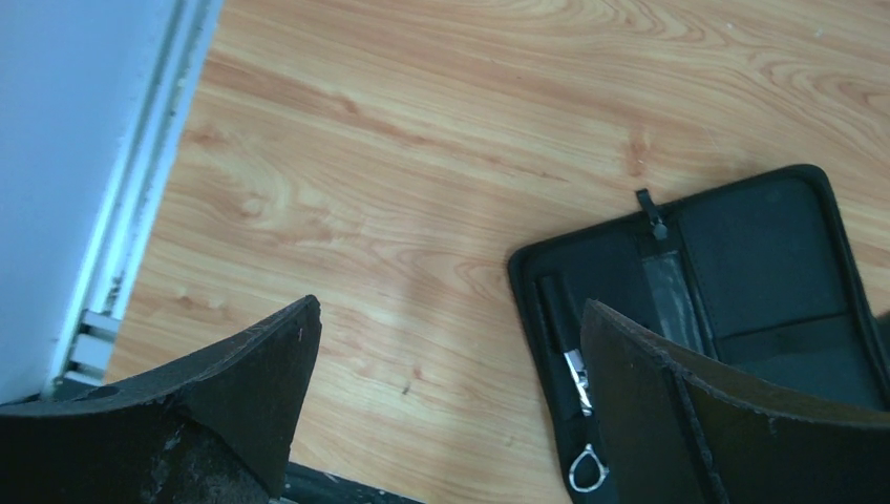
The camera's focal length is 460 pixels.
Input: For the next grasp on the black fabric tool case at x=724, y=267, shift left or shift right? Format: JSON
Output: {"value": "right"}
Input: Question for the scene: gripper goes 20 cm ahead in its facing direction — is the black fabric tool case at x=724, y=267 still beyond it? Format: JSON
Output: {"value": false}
